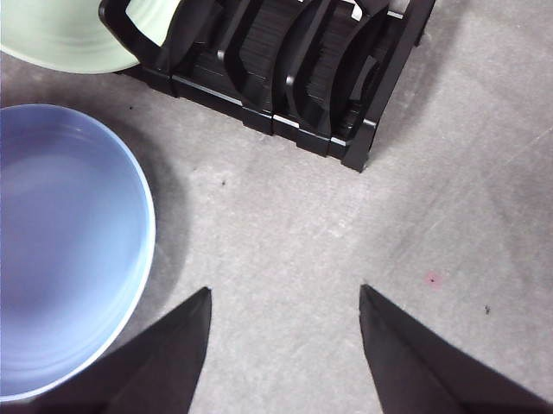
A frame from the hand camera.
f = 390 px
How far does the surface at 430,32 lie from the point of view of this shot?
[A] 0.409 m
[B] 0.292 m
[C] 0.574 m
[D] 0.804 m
B
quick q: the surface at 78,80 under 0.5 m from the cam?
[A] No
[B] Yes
B
